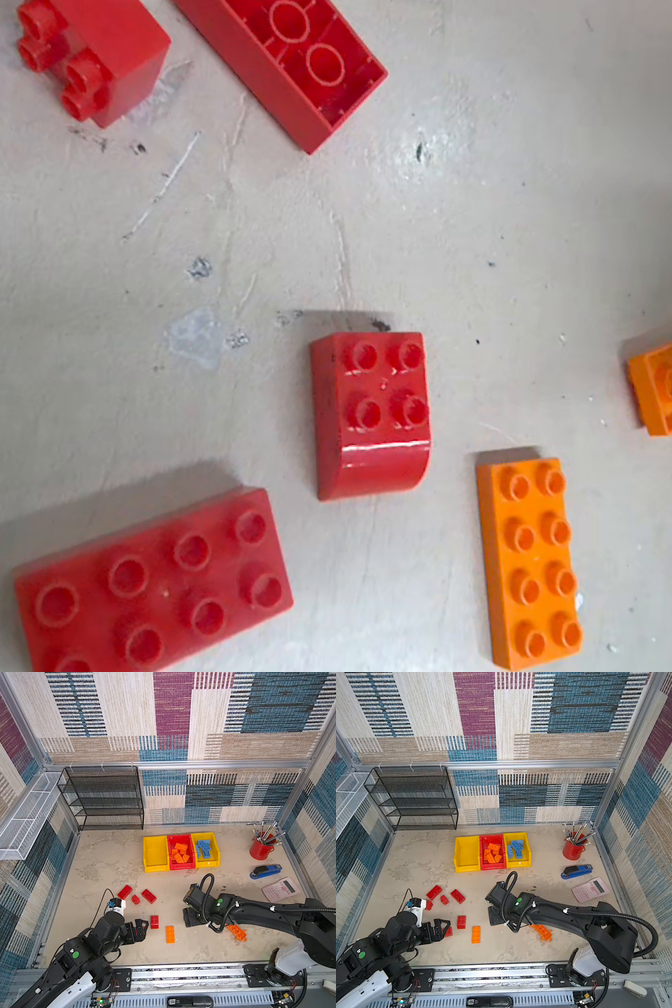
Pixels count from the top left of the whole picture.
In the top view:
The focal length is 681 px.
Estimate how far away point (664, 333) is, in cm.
30.2
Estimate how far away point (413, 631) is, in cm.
22.2
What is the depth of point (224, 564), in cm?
17.9
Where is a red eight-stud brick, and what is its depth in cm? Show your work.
Position in the image: (153, 595)
Endpoints: (129, 529), (176, 662)
Size in pixels = √((176 - 129)² + (662 - 529)²) = 141 px
Physical size ≈ 3.4 cm
Distance from the camera = focal length · physical size / size in pixels = 681 · 3.4 / 141 = 16.4 cm
